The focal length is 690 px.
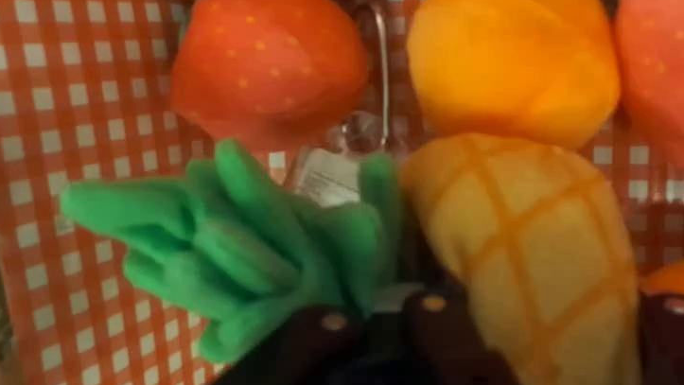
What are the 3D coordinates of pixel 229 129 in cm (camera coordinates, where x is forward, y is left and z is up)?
(19.4, 3.1, 1.8)

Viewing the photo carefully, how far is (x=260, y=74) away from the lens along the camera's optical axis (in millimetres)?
184

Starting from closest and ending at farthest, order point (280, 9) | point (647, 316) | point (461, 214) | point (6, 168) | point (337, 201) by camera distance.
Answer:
point (647, 316)
point (461, 214)
point (6, 168)
point (280, 9)
point (337, 201)

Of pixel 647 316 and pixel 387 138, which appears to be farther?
pixel 387 138

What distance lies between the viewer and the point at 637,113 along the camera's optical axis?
0.175 m

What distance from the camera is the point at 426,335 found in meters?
0.114

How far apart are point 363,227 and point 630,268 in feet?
0.183

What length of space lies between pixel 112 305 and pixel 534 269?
0.120 metres

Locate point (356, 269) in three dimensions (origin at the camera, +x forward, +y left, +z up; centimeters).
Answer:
(15.2, -0.3, -1.7)

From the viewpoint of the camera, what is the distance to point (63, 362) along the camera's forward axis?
18.1 cm

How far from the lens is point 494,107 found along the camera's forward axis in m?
0.165

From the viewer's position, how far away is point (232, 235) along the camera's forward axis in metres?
0.149

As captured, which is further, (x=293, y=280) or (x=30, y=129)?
(x=30, y=129)

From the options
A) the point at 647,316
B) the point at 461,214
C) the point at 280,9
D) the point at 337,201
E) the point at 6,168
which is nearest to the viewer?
the point at 647,316

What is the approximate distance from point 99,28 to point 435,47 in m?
0.091

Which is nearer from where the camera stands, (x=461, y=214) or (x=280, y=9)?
(x=461, y=214)

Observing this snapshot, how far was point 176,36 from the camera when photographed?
0.216 metres

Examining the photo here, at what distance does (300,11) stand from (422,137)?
5.6 cm

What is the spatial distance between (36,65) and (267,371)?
108mm

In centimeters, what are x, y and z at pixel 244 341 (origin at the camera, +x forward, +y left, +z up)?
(14.7, 2.0, -3.1)

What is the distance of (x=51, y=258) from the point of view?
17.7 centimetres

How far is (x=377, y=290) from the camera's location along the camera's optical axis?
15.0 cm

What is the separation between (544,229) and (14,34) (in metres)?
0.130
